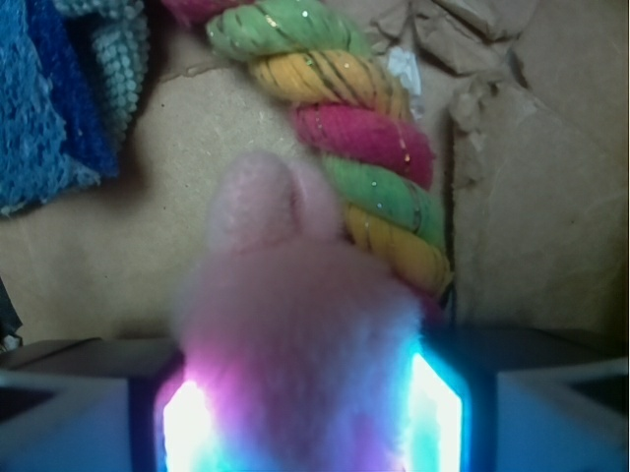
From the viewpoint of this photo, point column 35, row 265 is 0.060 m away.
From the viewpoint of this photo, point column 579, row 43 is 0.050 m away.
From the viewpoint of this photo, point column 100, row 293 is 0.061 m away.
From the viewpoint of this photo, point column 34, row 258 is 0.059 m away.
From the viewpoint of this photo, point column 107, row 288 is 0.061 m away.
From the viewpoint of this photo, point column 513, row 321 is 0.061 m away.
